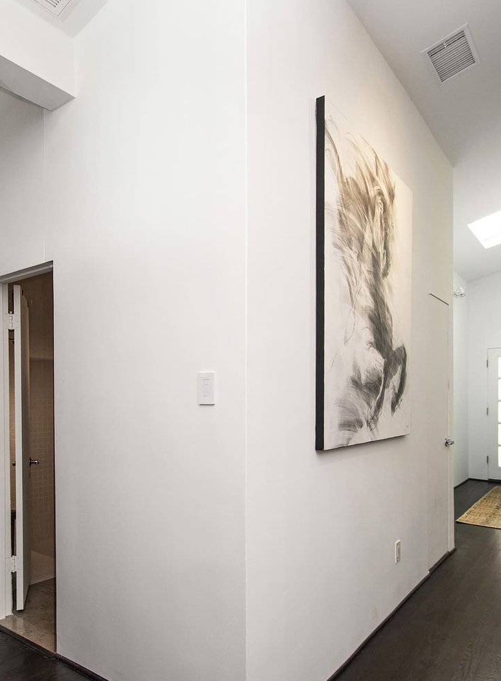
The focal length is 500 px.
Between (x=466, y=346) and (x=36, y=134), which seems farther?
(x=466, y=346)

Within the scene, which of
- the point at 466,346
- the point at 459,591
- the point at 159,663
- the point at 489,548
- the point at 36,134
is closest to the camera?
the point at 159,663

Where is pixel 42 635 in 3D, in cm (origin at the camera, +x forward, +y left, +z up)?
(253, 116, -163)

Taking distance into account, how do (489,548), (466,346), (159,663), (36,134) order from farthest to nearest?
1. (466,346)
2. (489,548)
3. (36,134)
4. (159,663)

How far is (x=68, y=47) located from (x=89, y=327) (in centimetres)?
136

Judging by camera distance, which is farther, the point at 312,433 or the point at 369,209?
the point at 369,209

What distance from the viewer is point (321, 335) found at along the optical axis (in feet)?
6.98

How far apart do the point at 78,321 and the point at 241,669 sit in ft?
5.40

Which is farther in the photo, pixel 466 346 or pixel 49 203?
pixel 466 346

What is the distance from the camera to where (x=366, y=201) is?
260 cm

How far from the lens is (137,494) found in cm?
202

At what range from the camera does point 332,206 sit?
7.38ft

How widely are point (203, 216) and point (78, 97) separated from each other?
3.73ft

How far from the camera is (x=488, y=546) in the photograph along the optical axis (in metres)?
4.42

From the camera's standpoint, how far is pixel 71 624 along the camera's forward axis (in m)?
2.24

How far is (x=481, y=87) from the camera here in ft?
11.5

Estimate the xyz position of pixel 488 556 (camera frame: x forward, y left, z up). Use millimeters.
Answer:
(4132, -1998, -1825)

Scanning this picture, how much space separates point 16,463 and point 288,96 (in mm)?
2456

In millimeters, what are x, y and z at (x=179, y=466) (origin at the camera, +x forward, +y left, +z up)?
(1878, 276, -494)

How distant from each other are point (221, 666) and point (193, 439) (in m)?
0.82

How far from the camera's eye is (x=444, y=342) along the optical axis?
164 inches

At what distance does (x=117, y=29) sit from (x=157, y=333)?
1.38 meters

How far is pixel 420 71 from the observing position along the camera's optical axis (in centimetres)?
329
